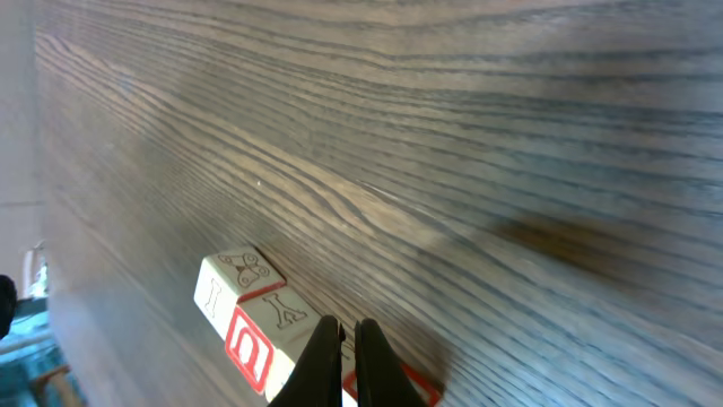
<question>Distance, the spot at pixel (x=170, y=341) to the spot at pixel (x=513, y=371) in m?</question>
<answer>around 0.263 m</answer>
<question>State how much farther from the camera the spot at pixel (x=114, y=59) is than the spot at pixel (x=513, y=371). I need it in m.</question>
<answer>around 0.167 m</answer>
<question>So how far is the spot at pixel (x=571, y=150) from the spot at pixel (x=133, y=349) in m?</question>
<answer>around 0.386 m</answer>
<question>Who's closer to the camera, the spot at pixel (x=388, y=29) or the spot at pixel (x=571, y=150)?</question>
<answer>the spot at pixel (x=571, y=150)</answer>
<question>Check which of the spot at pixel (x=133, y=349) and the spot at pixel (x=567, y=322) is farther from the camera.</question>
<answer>the spot at pixel (x=133, y=349)</answer>
